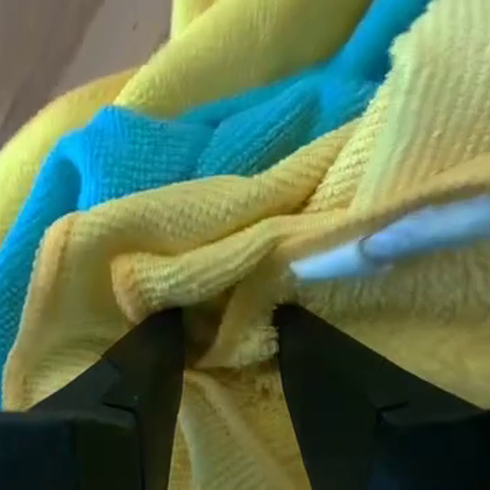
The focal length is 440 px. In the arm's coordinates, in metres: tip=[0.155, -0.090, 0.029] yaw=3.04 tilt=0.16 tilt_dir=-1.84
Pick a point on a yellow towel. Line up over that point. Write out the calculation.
Yellow towel: pixel (226, 320)
Going straight down, the gripper lands at: (235, 326)
Gap right in the image ≈ -0.003 m
Gap up in the image ≈ 0.006 m
Image right, in the arm's axes = (cos(yaw), sin(yaw)) = (cos(3.04), sin(3.04)) = (-0.995, 0.101)
Image up, in the arm's axes = (-sin(yaw), cos(yaw)) = (-0.101, -0.995)
Move = gap right · image right + gap up · image up = -0.003 · (-0.995, 0.101) + 0.006 · (-0.101, -0.995) = (0.002, -0.006) m
Target = tip + move = (0.155, -0.090) + (0.002, -0.006) = (0.157, -0.096) m
Length of the move = √(0.002² + (-0.006)²) = 0.006 m
Lined up already (within 0.02 m)? 0.006 < 0.02, so yes
